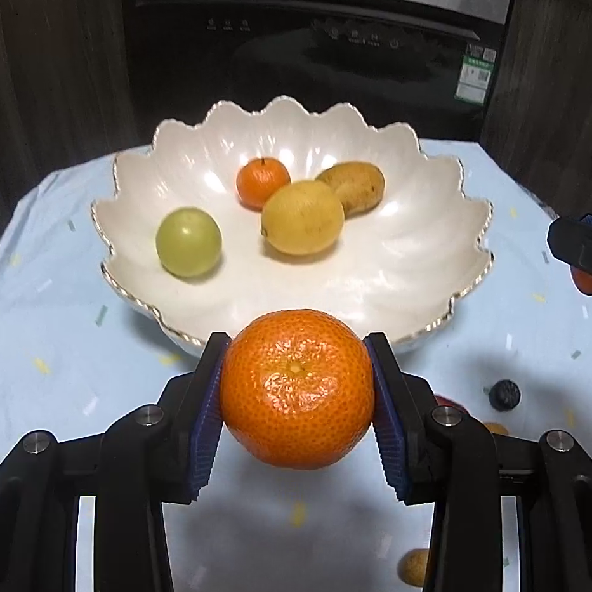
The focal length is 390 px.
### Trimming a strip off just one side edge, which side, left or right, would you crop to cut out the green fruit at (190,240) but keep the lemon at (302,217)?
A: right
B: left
B

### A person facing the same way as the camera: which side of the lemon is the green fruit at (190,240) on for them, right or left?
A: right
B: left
B

